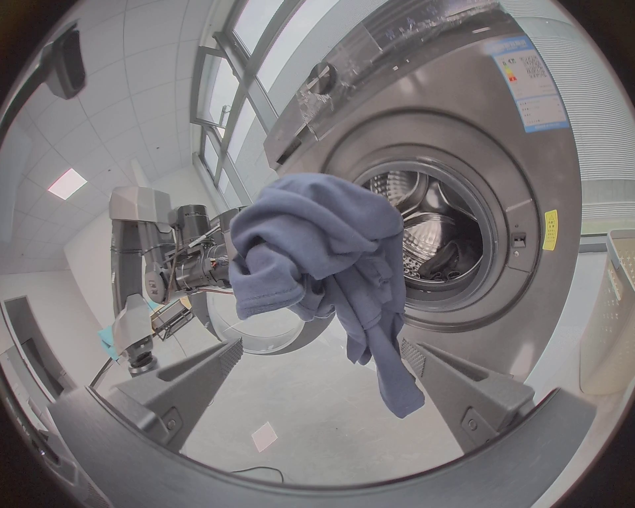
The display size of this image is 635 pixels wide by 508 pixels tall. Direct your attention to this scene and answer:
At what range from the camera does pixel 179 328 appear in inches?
77.46

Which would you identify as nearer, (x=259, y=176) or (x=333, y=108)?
(x=333, y=108)

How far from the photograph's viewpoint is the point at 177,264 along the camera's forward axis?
21.2cm

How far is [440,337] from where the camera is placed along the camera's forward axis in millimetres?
338

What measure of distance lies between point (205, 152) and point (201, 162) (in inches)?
12.18

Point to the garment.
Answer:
(317, 245)

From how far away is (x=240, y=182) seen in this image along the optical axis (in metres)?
2.40

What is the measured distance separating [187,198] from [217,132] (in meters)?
1.53

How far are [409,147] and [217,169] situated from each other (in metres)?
3.27

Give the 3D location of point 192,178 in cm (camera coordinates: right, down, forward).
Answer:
(-259.8, -155.4, 289.6)

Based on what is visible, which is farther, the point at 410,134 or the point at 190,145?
the point at 190,145

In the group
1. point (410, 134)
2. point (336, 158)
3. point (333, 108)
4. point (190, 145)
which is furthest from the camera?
point (190, 145)

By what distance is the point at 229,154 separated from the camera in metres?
2.19

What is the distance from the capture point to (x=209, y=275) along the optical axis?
0.664 feet

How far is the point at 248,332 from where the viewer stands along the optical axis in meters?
0.43

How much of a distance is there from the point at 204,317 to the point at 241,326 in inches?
4.60

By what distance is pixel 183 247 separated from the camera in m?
0.21

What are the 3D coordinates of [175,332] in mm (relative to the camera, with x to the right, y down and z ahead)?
(-2055, 1147, 1904)
